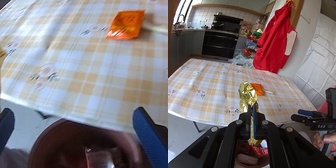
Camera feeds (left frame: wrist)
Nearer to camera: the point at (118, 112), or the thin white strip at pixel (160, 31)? Pretty sure it's the point at (118, 112).
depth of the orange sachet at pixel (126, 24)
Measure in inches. Somewhere near 14.1 inches.
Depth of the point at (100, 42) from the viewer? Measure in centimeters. The camera is 36.7 centimeters from the point at (100, 42).
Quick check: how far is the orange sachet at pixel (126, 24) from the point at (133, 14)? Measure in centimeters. Straight line: 4.3 centimeters.
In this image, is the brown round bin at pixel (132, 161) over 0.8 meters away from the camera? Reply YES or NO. NO
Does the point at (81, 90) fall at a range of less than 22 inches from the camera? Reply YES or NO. YES
